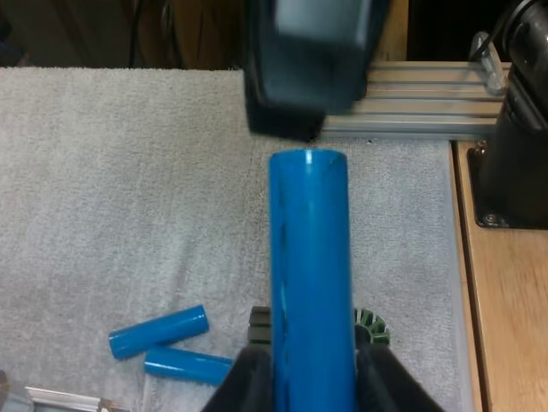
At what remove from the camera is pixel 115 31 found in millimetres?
1513

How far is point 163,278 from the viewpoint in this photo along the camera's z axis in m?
0.411

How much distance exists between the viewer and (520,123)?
14.30 inches

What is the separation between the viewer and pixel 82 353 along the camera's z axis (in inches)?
15.02

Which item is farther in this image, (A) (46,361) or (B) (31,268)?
(B) (31,268)

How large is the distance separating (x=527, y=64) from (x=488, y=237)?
0.128 metres

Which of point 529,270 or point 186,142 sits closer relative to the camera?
point 529,270

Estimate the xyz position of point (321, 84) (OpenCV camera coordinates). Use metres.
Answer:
(0.010, -0.025, 0.112)

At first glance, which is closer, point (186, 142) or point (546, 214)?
point (546, 214)

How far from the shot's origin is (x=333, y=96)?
11.3 centimetres

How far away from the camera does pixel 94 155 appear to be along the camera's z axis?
0.492 m

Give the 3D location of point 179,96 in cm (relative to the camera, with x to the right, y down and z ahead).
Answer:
(-9.0, -10.4, 52.9)

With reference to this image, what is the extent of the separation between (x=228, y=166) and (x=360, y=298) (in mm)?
165

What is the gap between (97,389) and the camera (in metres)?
0.366

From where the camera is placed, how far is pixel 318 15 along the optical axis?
0.107 meters

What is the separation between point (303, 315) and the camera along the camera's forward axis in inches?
3.77

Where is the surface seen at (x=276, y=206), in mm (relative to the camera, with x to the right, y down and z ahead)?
(0, 0, 98)

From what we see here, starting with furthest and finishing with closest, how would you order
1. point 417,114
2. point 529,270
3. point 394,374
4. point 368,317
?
point 417,114 > point 529,270 > point 368,317 > point 394,374

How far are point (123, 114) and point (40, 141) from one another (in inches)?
3.01

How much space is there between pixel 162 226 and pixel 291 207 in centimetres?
35.6

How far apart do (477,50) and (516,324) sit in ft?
0.873

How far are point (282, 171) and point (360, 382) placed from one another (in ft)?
0.129

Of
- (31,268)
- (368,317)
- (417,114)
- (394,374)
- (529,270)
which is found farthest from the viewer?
(417,114)
